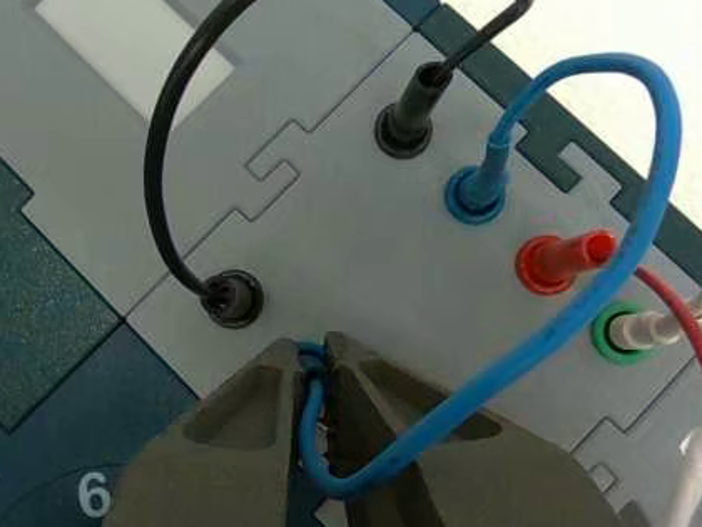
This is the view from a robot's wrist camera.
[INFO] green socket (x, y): [602, 340]
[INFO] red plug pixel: [560, 260]
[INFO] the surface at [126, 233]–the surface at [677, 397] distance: 5.2 inches
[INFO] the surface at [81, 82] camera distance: 6.6 inches
